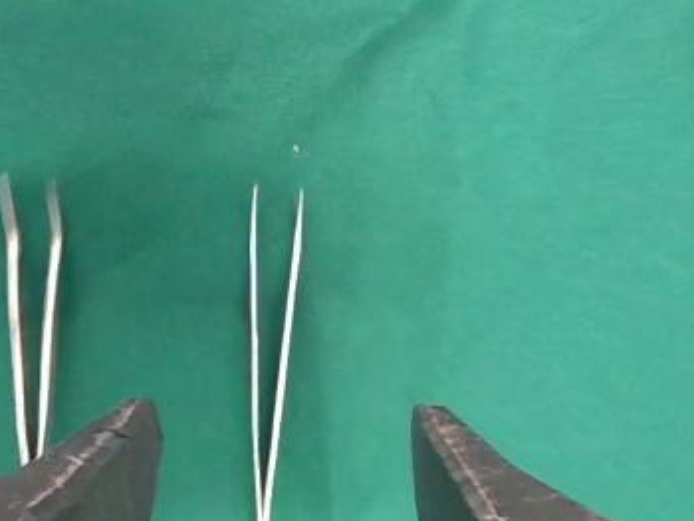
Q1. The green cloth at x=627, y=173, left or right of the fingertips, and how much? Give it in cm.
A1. right by 8.8 cm

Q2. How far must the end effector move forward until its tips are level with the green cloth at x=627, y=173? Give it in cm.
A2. 8.0 cm

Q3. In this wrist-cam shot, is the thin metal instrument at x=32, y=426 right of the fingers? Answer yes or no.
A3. no

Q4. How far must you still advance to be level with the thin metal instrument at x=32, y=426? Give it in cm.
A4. 3.4 cm

